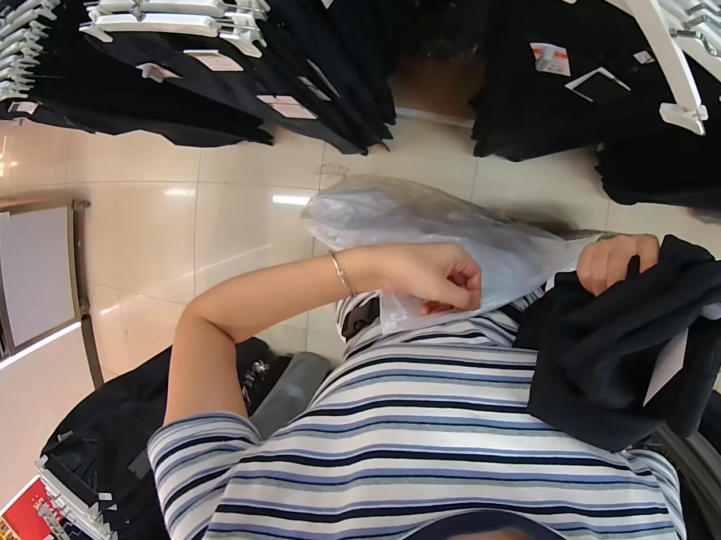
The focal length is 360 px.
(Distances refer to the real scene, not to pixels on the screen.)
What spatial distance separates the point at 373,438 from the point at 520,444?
9.3 cm

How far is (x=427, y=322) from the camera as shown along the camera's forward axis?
0.343 metres

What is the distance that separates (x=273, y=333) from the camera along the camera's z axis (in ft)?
5.344

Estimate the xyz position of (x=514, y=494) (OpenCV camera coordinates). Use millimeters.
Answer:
(87, 133, 164)

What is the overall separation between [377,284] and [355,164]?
45.01 inches

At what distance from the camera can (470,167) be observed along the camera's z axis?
130.3 cm

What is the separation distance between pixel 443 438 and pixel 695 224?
1841 mm

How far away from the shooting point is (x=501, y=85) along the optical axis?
725mm

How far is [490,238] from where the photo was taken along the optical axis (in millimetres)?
485

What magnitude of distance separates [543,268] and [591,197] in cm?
111.3

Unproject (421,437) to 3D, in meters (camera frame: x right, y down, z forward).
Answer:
(0.034, 0.101, 0.194)

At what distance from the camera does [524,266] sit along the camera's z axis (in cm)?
41.4

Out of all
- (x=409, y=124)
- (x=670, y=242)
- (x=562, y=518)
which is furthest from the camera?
(x=409, y=124)

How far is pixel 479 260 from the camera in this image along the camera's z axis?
0.412 meters

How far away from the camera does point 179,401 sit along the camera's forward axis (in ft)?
0.836

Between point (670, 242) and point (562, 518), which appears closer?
point (562, 518)

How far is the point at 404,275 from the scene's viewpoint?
32.7cm

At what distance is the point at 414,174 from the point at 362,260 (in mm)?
1122

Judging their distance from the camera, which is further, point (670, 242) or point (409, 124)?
point (409, 124)

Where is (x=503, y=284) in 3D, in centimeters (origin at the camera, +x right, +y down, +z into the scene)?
(16.3, 1.6, 38.3)

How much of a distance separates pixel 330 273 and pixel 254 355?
1310mm

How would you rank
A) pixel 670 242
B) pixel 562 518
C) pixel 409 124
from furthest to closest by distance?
pixel 409 124 → pixel 670 242 → pixel 562 518
